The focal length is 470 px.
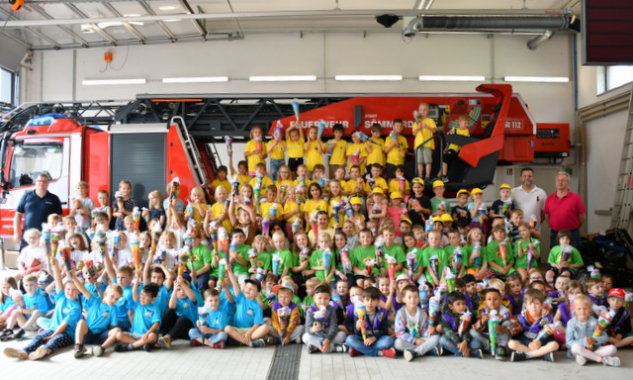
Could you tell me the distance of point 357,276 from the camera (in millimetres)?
6527

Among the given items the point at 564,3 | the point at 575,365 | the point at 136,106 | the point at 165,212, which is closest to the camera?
the point at 575,365

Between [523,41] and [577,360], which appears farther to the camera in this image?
[523,41]

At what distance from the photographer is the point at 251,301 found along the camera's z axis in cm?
580

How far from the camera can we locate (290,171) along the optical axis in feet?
27.3

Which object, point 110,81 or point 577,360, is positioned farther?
point 110,81

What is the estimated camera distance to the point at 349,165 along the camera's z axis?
8.62m

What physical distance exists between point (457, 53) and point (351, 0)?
3.69 meters

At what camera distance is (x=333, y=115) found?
890 cm

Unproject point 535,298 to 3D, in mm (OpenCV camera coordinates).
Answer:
(2540, 1256, 5438)

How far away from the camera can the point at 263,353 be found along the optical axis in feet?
17.7

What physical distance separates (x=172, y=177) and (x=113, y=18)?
4.98 m

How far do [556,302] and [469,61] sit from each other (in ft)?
31.4

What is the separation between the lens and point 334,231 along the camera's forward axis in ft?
22.2

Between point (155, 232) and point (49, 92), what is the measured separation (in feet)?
33.3

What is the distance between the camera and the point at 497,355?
17.0ft

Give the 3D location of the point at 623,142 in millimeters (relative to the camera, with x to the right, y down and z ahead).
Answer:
(7521, -1151, 11484)

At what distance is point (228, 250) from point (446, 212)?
11.8 feet

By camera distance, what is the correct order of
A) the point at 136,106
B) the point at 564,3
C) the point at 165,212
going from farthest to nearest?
the point at 564,3, the point at 136,106, the point at 165,212

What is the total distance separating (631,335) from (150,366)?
18.1ft

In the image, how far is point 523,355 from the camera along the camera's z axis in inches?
204

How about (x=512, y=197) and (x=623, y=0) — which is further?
(x=512, y=197)

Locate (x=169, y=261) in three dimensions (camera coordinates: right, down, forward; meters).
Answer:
(-2.08, 1.02, 6.64)
